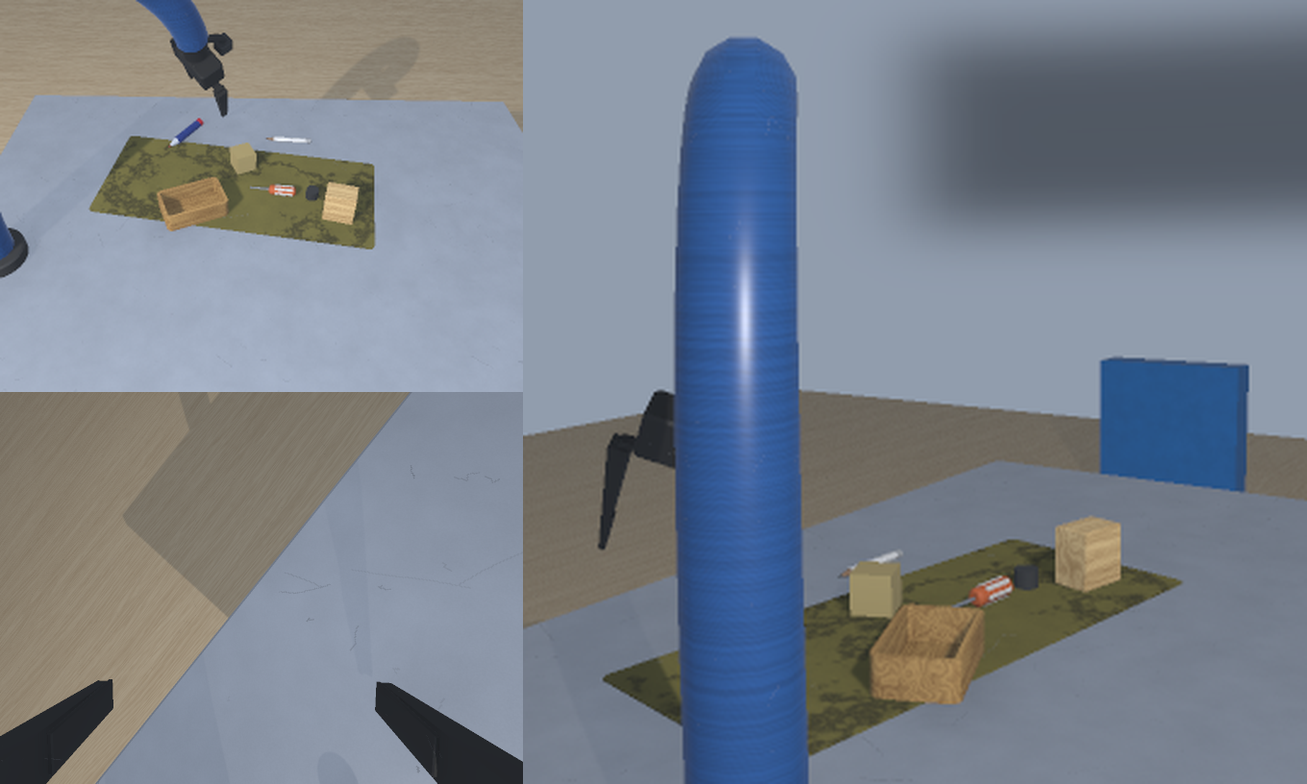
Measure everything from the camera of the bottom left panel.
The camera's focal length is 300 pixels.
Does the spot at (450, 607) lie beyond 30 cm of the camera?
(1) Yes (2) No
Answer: (2) No
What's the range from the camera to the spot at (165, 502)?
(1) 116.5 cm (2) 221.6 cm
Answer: (1) 116.5 cm
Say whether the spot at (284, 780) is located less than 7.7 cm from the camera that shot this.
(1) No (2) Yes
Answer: (1) No
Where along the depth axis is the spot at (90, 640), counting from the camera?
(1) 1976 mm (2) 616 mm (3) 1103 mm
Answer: (3) 1103 mm
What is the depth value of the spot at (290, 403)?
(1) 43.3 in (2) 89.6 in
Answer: (1) 43.3 in
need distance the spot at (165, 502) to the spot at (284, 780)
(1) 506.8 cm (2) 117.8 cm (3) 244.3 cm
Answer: (2) 117.8 cm
